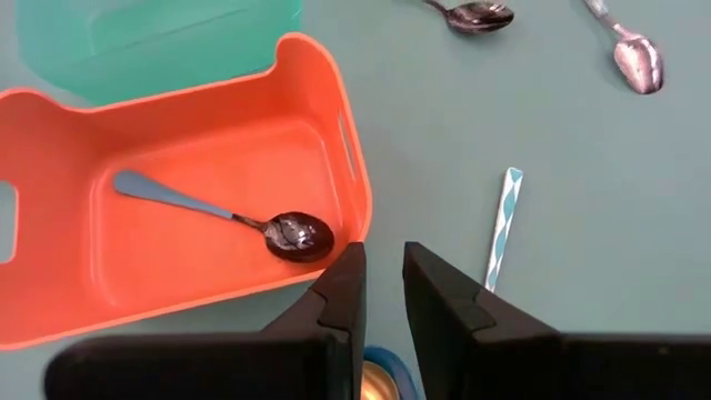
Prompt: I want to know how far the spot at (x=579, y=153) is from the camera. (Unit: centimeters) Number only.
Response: 27.2

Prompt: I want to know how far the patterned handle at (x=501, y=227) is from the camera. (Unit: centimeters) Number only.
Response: 25.5

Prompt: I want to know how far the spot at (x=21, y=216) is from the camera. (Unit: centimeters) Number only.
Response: 21.0

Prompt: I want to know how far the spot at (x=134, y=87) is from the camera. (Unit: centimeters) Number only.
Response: 28.8

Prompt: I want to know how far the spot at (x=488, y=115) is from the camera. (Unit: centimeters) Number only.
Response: 28.4

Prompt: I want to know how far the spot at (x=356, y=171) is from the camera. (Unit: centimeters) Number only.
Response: 19.9

